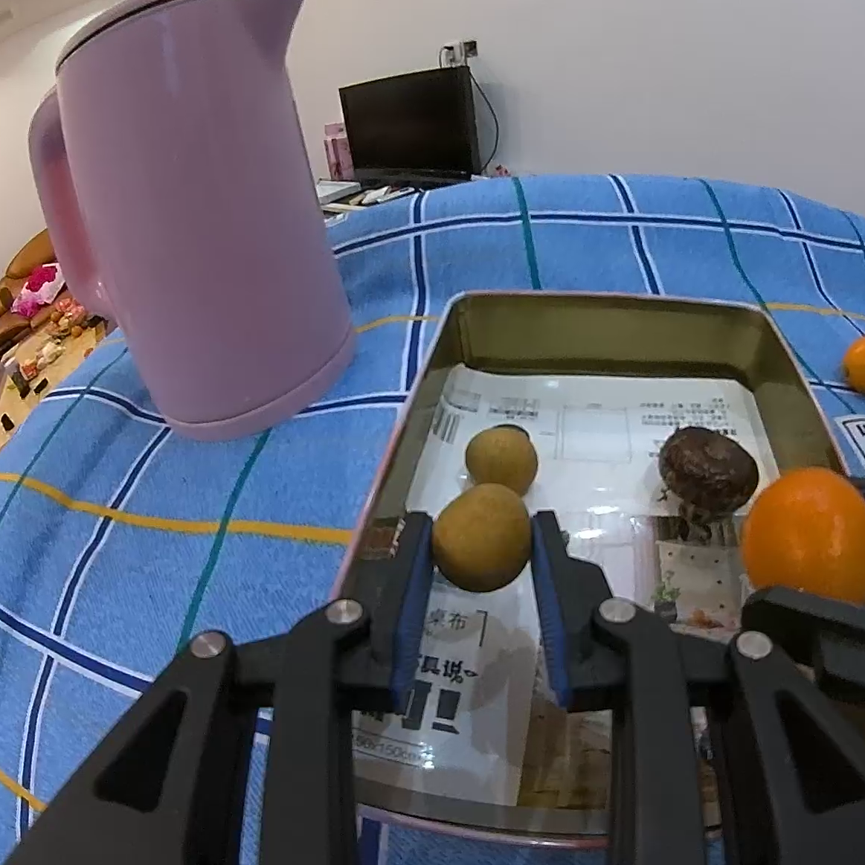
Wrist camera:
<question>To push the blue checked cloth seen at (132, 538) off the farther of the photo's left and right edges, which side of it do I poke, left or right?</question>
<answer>left</answer>
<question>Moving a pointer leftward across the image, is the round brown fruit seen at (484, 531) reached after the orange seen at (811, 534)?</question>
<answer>yes</answer>
